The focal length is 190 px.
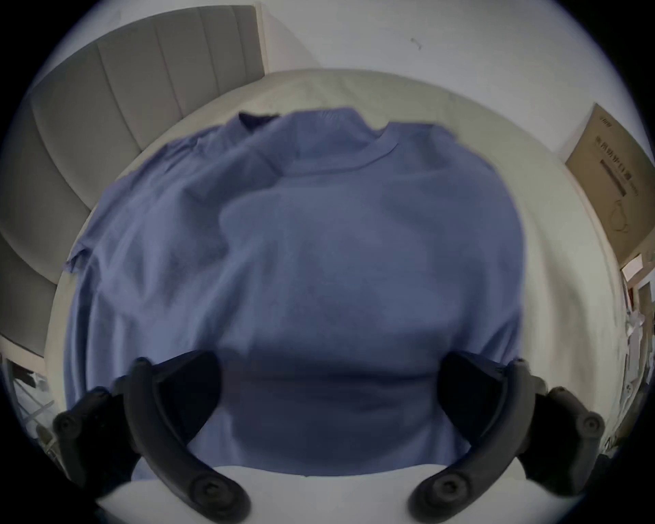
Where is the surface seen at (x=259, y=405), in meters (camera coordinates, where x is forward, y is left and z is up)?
(0.068, 0.031, -0.063)

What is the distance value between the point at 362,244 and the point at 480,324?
0.251 feet

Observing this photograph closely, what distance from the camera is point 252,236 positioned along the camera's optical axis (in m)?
0.102

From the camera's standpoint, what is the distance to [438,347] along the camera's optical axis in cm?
7.7

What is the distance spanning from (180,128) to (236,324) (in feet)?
1.349

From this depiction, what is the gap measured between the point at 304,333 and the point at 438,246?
84 mm

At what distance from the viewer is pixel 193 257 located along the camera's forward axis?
0.098m

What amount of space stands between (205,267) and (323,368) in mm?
84

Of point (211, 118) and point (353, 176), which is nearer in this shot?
point (353, 176)

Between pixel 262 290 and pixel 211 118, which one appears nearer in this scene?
pixel 262 290

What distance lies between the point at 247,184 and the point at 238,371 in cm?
12.1

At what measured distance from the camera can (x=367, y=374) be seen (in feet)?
0.250

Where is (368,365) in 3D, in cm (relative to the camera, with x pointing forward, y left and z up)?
(7.6, -1.8, -4.4)

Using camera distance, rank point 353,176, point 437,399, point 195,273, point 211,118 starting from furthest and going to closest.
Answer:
point 211,118, point 353,176, point 195,273, point 437,399

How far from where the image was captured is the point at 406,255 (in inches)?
3.68

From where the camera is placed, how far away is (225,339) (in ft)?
0.269

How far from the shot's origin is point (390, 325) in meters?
0.080

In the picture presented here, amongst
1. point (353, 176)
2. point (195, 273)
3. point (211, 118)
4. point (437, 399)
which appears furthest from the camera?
point (211, 118)

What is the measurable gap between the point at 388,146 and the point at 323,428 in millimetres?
202

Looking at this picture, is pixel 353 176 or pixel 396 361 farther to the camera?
pixel 353 176

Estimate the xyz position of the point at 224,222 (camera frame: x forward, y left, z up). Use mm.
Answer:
(110, 65, 26)

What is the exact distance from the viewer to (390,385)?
7.3 cm

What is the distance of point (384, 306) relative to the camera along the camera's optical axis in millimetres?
83
